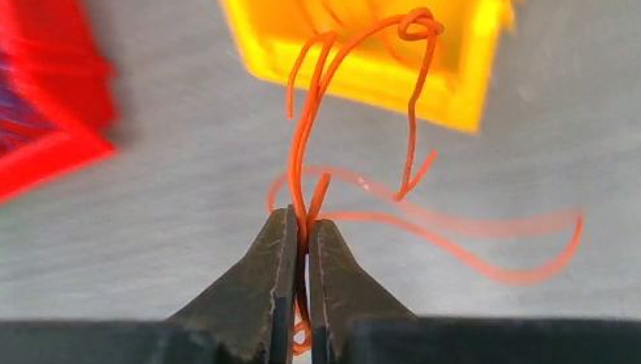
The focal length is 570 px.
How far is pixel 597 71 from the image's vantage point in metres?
0.27

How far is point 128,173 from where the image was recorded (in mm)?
366

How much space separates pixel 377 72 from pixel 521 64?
0.250 feet

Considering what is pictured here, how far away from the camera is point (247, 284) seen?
0.314 ft

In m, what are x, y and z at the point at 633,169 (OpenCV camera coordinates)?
(0.147, -0.006, 0.266)

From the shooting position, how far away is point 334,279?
0.325ft

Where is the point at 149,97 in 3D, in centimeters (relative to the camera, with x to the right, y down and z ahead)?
(-10.8, -5.4, 35.5)

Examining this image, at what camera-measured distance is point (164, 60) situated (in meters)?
0.35

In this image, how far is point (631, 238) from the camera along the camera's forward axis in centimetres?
27.0

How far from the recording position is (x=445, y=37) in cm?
28.7

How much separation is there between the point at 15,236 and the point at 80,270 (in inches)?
2.48

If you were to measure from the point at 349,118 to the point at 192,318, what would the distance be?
241 mm

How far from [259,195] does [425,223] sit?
3.88 inches

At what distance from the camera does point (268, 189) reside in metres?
0.33

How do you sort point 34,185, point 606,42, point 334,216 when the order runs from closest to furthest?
point 606,42 → point 334,216 → point 34,185

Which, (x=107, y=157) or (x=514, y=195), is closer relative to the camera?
(x=514, y=195)

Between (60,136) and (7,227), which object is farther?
(7,227)

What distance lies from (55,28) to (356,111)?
0.18m

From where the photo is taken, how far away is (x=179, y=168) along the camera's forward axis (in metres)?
0.35

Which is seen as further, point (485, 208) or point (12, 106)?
point (12, 106)

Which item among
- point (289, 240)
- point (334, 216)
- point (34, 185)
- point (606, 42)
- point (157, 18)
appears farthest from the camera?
point (34, 185)

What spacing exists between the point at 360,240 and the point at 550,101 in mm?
122

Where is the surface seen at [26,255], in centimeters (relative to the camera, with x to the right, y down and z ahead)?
(-21.1, 5.3, 40.4)
